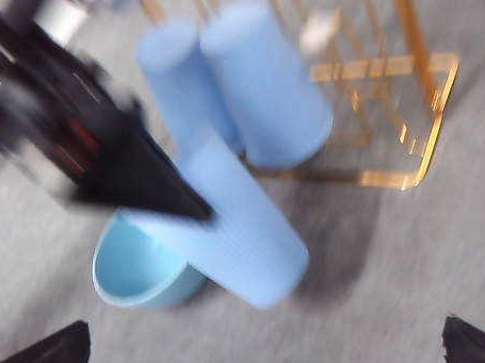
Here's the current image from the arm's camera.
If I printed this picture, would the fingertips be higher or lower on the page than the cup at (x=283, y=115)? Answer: Lower
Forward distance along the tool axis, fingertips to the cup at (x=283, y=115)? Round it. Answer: Around 27 cm
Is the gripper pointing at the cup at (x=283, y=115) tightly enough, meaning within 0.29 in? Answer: No
